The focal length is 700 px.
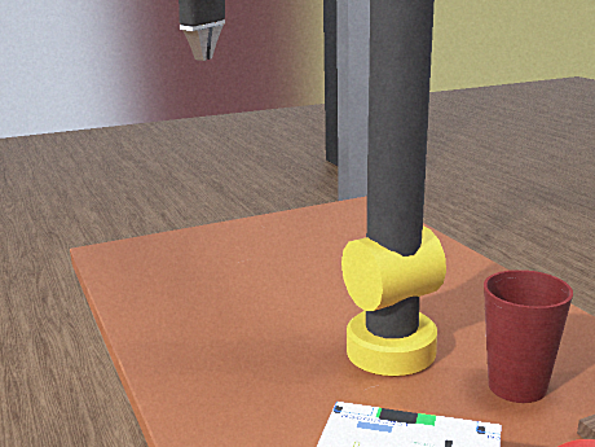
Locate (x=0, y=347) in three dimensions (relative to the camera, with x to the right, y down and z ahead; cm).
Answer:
(-83.5, 35.1, 201.3)

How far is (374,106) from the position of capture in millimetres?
636

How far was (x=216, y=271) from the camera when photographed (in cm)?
96.6

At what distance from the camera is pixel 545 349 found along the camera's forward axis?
24.59 inches

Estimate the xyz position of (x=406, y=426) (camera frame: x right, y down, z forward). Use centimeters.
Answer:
(8.3, 15.5, 52.2)

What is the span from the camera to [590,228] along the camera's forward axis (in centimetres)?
272.4

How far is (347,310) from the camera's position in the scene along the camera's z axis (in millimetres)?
845

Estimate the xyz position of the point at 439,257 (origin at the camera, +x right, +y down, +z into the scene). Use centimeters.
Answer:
(14.2, 3.4, 69.1)

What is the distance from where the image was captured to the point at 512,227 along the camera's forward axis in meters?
2.76

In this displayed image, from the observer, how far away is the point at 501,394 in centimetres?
66.0

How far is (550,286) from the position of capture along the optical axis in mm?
664

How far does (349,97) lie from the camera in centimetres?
272.5
